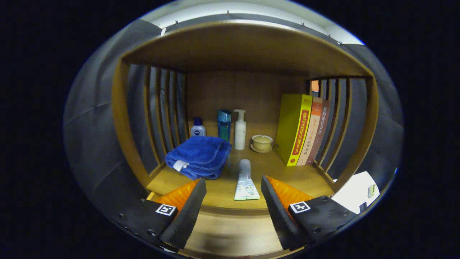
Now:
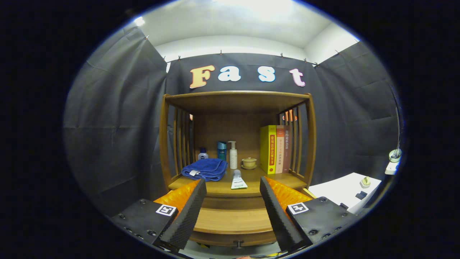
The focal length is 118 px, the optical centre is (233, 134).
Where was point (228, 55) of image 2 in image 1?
[237, 16]
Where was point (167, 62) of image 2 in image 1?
[162, 28]
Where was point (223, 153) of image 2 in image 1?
[226, 126]
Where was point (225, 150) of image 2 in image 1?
[228, 122]
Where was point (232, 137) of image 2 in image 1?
[241, 105]
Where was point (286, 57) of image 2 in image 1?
[309, 28]
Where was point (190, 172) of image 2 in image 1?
[175, 165]
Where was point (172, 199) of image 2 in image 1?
on the gripper
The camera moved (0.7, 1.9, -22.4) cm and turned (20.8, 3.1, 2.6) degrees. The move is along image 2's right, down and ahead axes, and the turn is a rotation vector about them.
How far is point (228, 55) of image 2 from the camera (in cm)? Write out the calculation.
In image 1: (237, 16)
Lens distortion: too large to triangulate
Estimated depth ~ 110.2 cm
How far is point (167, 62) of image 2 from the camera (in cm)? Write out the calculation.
In image 1: (162, 28)
Lens distortion: too large to triangulate
Estimated depth ~ 109.7 cm
